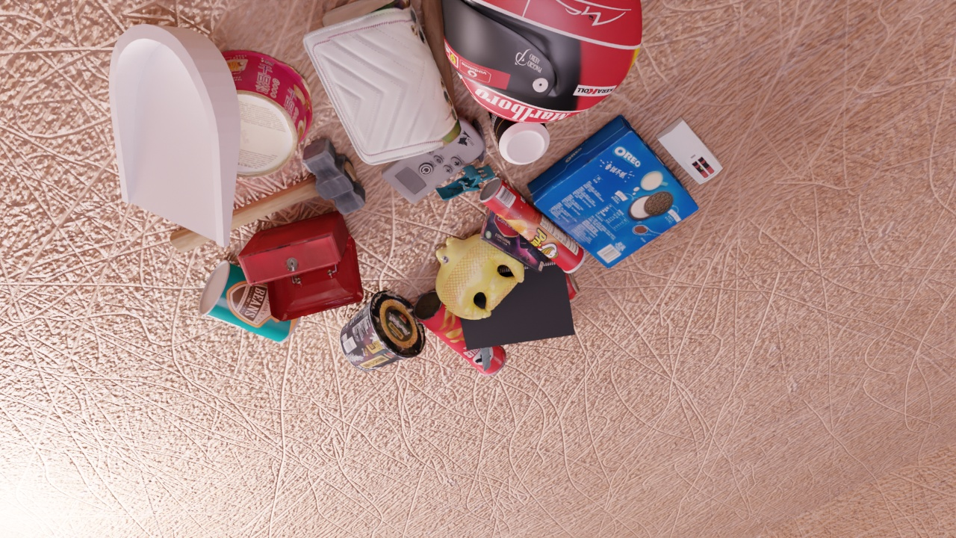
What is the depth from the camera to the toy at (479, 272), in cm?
122.2
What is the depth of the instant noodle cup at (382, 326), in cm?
128.2
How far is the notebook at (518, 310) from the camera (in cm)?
127.2
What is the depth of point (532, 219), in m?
1.137
